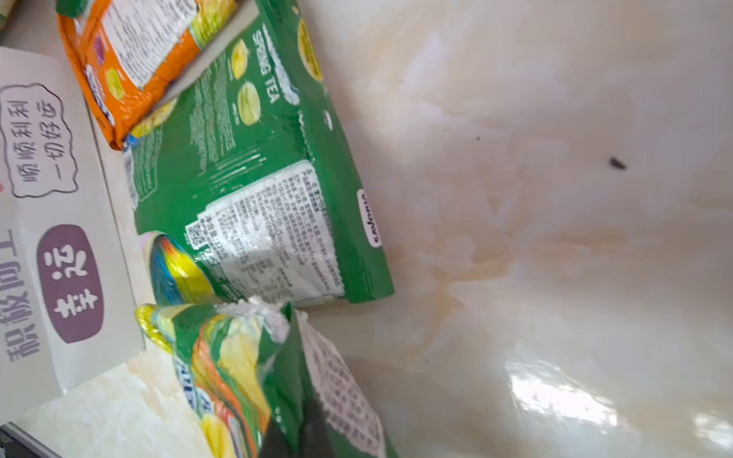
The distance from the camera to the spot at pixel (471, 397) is 17.3 centimeters.
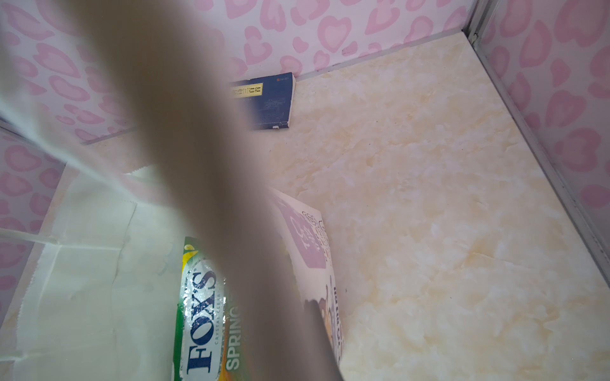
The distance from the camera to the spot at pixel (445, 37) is 45.3 centimeters.
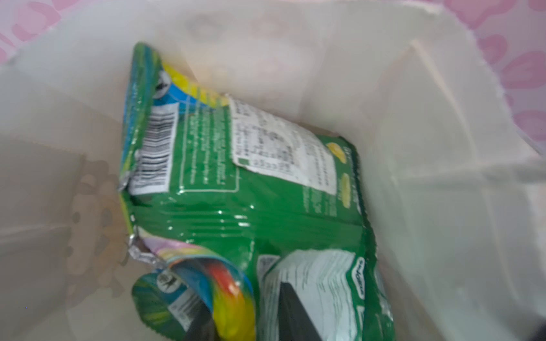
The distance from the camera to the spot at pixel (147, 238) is 8.5 centimeters.
